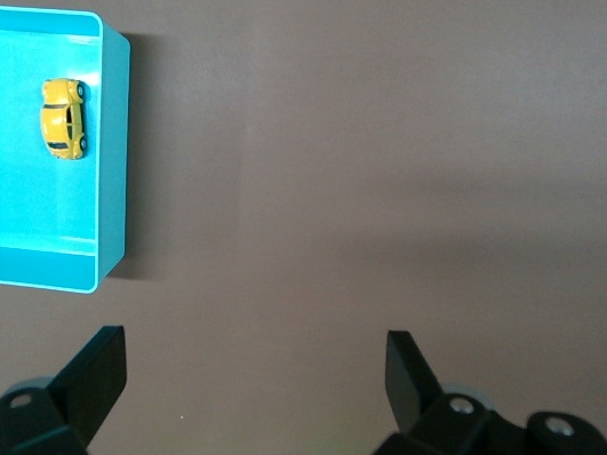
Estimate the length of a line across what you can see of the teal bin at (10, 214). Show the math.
Actual size ~ 32.3 cm
Opposite edges: (16, 283), (22, 8)
Size in the image = sqrt((22 - 16)**2 + (283 - 8)**2) = 275 px
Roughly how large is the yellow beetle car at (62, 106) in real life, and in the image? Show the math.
Actual size ~ 10.2 cm
Opposite edges: (61, 78), (65, 158)
Size in the image = sqrt((65 - 61)**2 + (158 - 78)**2) = 80 px
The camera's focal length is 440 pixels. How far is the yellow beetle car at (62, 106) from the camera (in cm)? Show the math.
Distance from the camera = focal length * actual size / size in the image = 440 * 10.2 / 80 = 56.1 cm
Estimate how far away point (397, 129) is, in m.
0.573
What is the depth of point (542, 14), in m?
0.542
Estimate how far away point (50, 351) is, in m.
0.648
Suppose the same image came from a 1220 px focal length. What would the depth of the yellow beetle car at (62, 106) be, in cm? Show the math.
Distance from the camera = focal length * actual size / size in the image = 1220 * 10.2 / 80 = 155.6 cm
